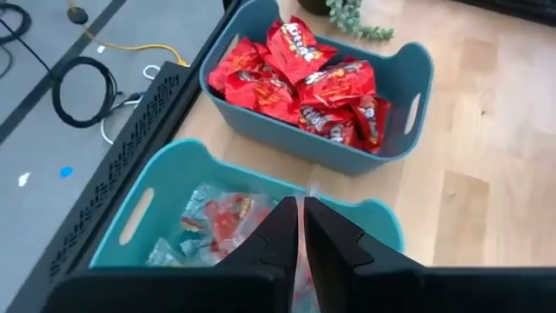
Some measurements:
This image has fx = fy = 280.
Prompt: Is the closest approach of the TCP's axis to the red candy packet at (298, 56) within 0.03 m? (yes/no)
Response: No.

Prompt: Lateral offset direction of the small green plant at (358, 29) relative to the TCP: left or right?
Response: Right.

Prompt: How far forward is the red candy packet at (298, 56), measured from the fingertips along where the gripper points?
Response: 8.1 in.

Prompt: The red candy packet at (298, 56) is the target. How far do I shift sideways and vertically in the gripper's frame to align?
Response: Right 0.3 in / up 2.2 in.

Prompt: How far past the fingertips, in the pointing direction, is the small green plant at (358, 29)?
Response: 12.5 in.

